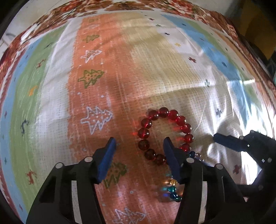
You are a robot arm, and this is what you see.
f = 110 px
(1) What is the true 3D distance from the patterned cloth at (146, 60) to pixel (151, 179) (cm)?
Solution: around 17.6 cm
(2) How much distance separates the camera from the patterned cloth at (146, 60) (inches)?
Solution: around 6.4 in
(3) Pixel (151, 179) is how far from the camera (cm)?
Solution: around 10.6 cm
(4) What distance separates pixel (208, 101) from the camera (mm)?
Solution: around 147 mm
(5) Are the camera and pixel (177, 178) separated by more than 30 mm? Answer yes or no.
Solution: yes
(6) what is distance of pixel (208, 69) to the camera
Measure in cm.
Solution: around 17.5 cm
